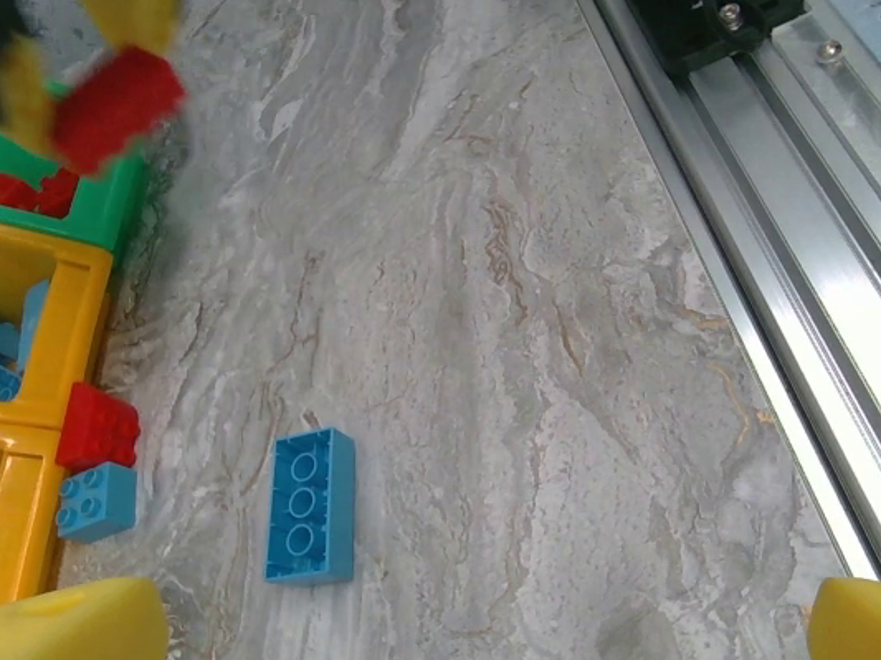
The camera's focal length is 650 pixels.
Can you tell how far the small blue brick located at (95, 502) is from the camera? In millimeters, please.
324 mm
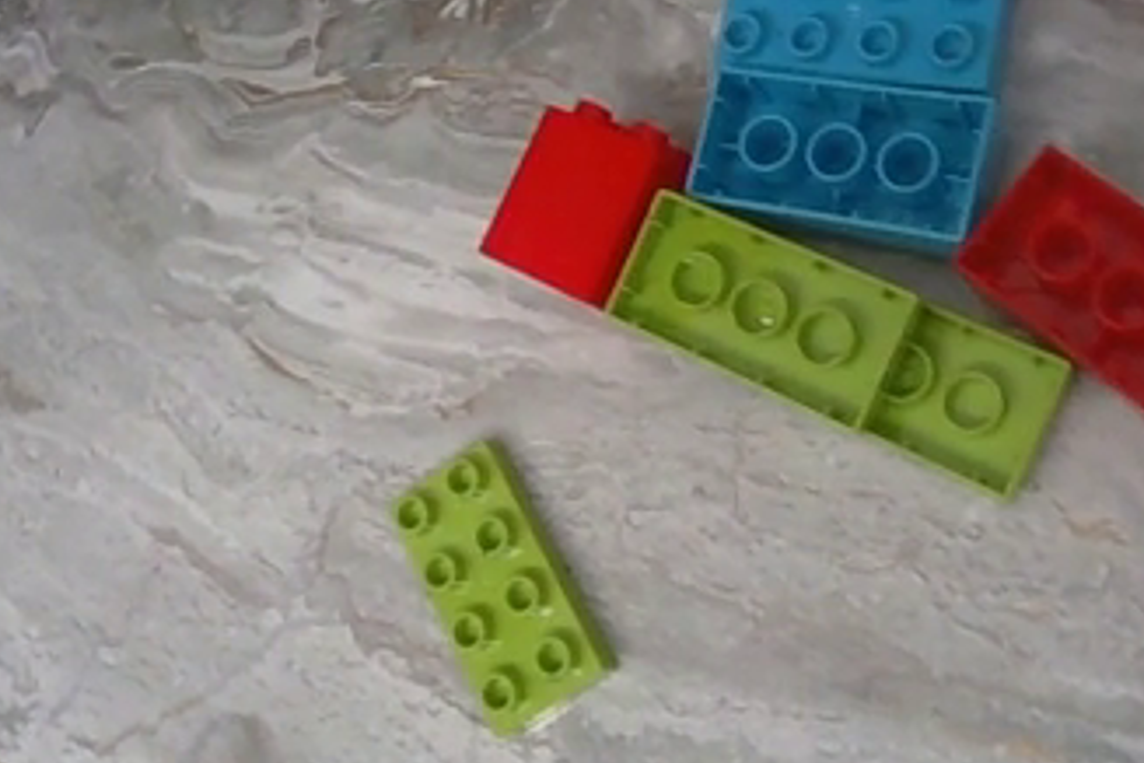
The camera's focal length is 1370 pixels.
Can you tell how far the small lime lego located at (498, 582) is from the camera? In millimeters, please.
322 mm
